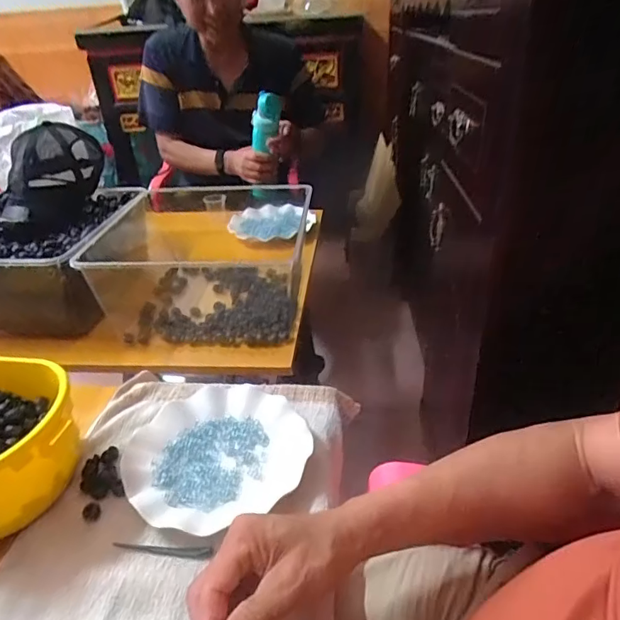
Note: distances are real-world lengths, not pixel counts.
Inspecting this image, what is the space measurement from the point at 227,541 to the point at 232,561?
0.014 metres

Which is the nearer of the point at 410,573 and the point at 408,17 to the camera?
the point at 410,573

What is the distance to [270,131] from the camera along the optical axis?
3.767 feet

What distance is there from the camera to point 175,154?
133.4cm

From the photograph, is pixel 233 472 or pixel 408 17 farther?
pixel 408 17

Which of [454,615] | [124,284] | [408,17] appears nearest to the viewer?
[454,615]

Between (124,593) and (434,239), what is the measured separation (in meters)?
0.728

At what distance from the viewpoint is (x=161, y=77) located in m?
1.259

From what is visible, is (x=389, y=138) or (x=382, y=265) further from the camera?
(x=382, y=265)

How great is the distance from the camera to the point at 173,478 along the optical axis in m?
0.480

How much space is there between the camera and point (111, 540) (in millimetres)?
444

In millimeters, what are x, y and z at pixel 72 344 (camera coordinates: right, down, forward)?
(-356, 51, 723)

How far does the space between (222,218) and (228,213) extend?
2.0 cm

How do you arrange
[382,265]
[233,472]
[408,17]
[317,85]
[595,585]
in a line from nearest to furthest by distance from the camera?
1. [595,585]
2. [233,472]
3. [408,17]
4. [317,85]
5. [382,265]

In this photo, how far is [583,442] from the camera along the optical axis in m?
0.405

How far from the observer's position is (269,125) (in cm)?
113.5

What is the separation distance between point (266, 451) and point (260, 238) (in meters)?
0.578

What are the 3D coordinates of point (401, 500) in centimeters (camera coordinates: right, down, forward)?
(7.2, 15.0, 37.9)

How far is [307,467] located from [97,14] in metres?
2.378

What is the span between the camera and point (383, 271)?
1854 millimetres

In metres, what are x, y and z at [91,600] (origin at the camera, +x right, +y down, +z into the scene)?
(-0.178, 0.237, 0.394)

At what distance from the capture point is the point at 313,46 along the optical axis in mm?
1484

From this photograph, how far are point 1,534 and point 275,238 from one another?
0.696m
